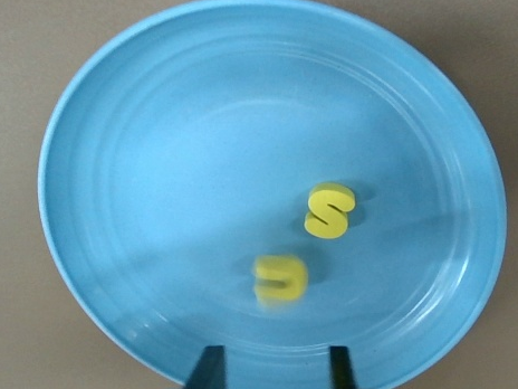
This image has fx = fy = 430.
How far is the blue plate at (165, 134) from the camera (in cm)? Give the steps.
True span ≈ 19.1 cm
Edges: (48, 126), (497, 276)
Apparent span = √((497 - 48)² + (276 - 126)²) = 473 px
Depth = focal length × true span / apparent span = 430 × 19.1 / 473 = 17.4 cm
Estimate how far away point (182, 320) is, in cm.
22.8
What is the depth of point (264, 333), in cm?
22.9
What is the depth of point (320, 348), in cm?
22.6
